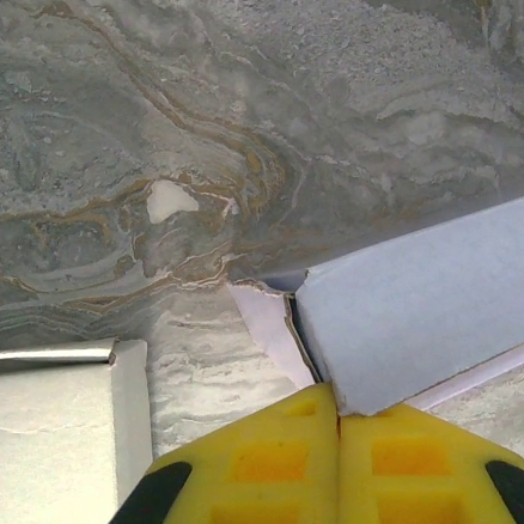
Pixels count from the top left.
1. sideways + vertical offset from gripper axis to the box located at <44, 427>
10.4 cm to the left, then 6.2 cm down
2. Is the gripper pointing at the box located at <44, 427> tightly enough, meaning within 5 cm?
no
